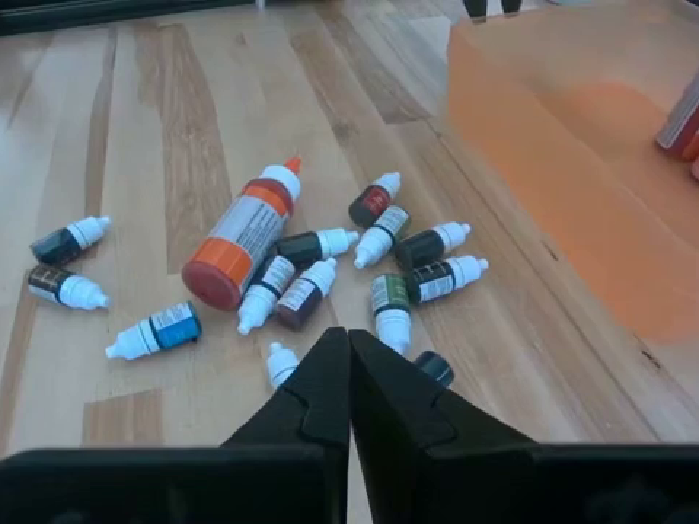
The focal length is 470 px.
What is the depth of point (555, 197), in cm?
27.6
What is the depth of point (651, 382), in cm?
22.6
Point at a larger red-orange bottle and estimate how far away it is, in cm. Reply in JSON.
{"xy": [233, 249], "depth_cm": 25.2}
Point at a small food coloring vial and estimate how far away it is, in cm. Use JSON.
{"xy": [64, 288], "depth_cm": 25.8}
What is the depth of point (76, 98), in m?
0.430
